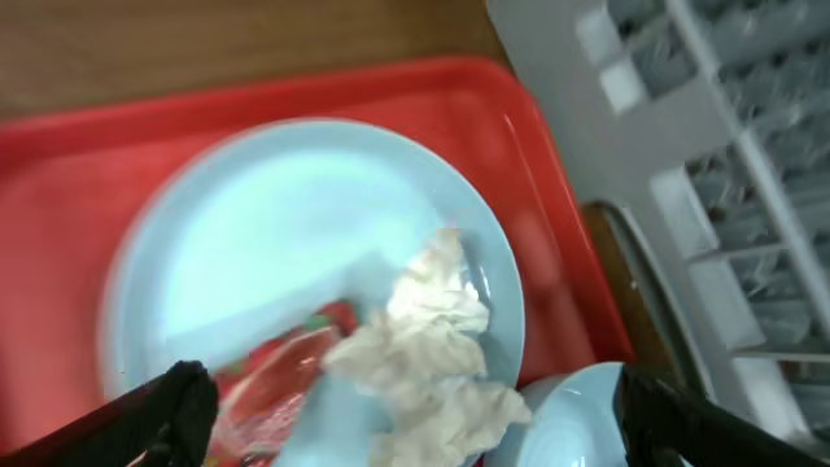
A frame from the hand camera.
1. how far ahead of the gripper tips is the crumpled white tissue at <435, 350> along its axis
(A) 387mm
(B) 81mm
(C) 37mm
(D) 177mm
B
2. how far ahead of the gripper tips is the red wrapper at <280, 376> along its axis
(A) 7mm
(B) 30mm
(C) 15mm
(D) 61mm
D
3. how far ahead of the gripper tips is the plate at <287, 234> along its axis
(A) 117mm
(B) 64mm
A
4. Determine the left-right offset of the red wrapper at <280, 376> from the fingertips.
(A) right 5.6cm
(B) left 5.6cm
B
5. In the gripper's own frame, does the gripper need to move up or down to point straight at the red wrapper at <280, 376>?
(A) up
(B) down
B
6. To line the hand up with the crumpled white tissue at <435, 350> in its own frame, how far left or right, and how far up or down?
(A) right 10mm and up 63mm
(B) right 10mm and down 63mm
B
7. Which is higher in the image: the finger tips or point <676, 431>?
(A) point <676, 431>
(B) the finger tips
B
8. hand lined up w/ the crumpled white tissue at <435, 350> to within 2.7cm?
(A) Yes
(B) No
B
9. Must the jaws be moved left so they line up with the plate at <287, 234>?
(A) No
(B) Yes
B
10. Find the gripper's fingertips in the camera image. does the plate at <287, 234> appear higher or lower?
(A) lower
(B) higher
B
